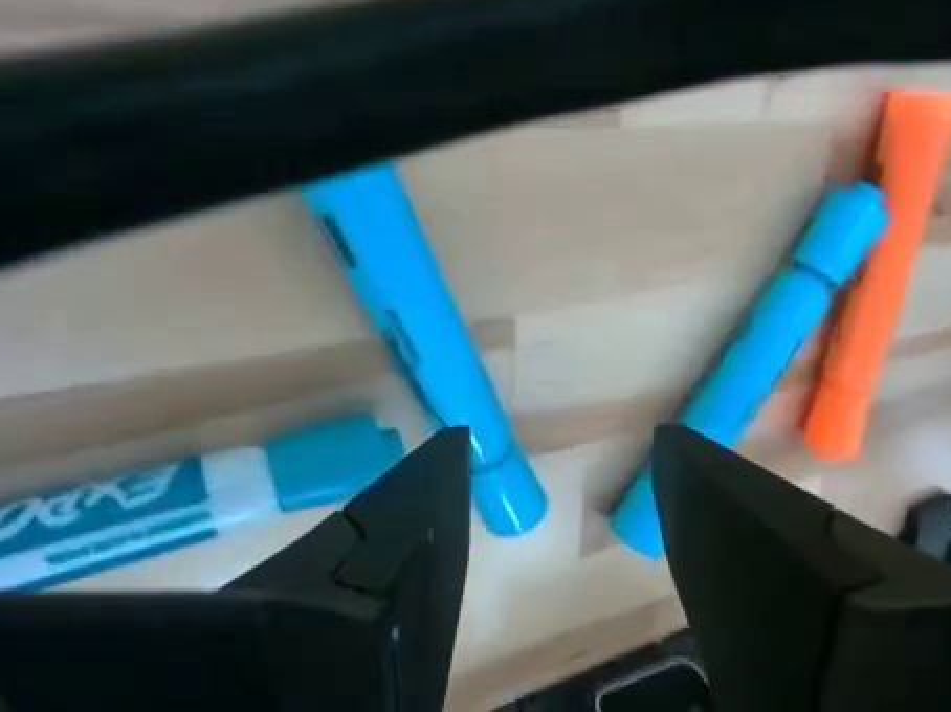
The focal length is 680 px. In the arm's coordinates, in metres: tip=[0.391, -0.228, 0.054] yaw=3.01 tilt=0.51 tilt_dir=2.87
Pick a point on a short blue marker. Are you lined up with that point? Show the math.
Short blue marker: at (426, 352)
Going straight down, the gripper lands at: (456, 360)
Error right in the image ≈ -0.006 m
Error up in the image ≈ 0.003 m
Image right, in the arm's axes = (cos(yaw), sin(yaw)) = (cos(3.01), sin(3.01)) = (-0.991, 0.131)
Image up, in the arm's axes = (-sin(yaw), cos(yaw)) = (-0.131, -0.991)
Move = error right · image right + error up · image up = -0.006 · (-0.991, 0.131) + 0.003 · (-0.131, -0.991) = (0.006, -0.004) m
New position = tip + move = (0.391, -0.228) + (0.006, -0.004) = (0.397, -0.232) m
Length of the move = √(0.006² + (-0.004)²) = 0.007 m
Lined up (within 0.02 m)? 0.007 < 0.02, so yes
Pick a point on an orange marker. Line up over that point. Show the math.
Orange marker: at (872, 273)
Going straight down, the gripper lands at: (456, 360)
Error right in the image ≈ 0.134 m
Error up in the image ≈ -0.001 m
Image right, in the arm's axes = (cos(yaw), sin(yaw)) = (cos(3.01), sin(3.01)) = (-0.991, 0.131)
Image up, in the arm's axes = (-sin(yaw), cos(yaw)) = (-0.131, -0.991)
Move = error right · image right + error up · image up = 0.134 · (-0.991, 0.131) + (-0.001) · (-0.131, -0.991) = (-0.133, 0.019) m
New position = tip + move = (0.391, -0.228) + (-0.133, 0.019) = (0.258, -0.209) m
Length of the move = √((-0.133)² + 0.019²) = 0.134 m
Lined up already (within 0.02 m)? 0.134 ≥ 0.02, so no
